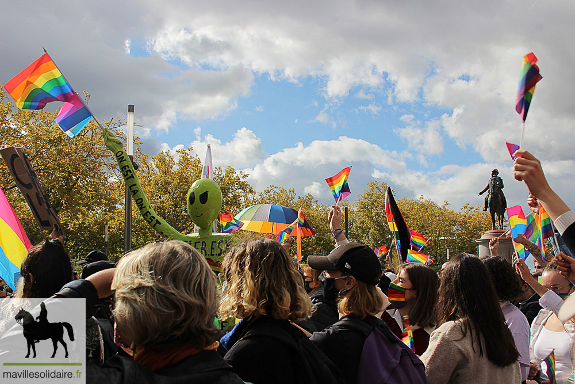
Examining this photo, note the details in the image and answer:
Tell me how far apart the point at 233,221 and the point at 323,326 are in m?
6.15

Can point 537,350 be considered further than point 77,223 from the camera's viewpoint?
No

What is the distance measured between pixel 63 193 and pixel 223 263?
55.5 ft

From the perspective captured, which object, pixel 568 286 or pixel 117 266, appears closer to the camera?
pixel 117 266

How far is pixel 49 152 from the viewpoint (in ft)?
56.6

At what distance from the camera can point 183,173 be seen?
2695 cm

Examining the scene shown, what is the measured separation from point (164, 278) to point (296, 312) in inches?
36.2

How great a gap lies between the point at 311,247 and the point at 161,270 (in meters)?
34.3

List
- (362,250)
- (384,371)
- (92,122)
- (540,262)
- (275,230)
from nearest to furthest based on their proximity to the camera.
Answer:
(384,371), (362,250), (540,262), (275,230), (92,122)

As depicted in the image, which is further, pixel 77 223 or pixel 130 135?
pixel 77 223

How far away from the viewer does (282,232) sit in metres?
9.71

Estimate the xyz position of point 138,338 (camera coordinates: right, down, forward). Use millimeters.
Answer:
(-510, 501, 1452)

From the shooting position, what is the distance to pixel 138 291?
1.48m

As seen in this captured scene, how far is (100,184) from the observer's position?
18594 mm

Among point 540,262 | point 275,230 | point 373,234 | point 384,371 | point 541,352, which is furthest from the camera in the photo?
point 373,234

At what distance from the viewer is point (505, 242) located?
12656 mm

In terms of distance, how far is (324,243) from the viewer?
128ft

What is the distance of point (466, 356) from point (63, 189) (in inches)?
698

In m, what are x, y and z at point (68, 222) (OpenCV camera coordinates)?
(-10.27, 1.43, 19.94)

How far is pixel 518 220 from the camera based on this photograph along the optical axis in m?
6.81

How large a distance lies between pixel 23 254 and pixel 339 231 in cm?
265

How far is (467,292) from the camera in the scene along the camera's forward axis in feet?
8.42

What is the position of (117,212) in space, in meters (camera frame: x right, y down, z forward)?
(-10.35, 1.26, 25.88)
